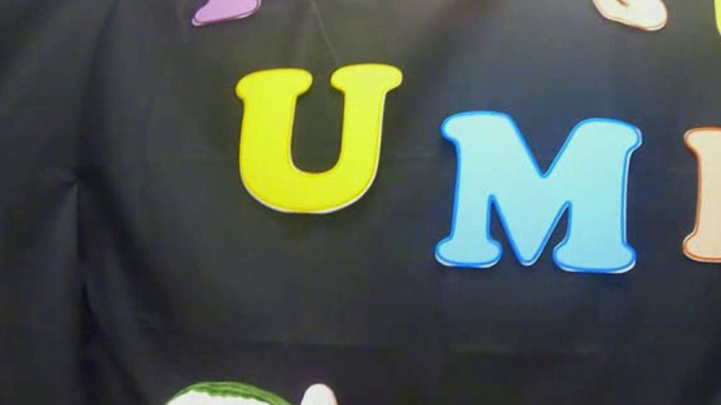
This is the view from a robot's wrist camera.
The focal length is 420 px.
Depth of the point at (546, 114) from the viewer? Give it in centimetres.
That's 71.1 centimetres.
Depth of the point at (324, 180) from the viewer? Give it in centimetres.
That's 80.7 centimetres.
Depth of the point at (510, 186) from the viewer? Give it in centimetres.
That's 71.3 centimetres.
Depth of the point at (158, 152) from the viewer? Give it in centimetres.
That's 90.4 centimetres.
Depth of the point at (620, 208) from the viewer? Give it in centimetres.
That's 65.5 centimetres.
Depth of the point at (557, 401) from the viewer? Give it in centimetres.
That's 65.6 centimetres.
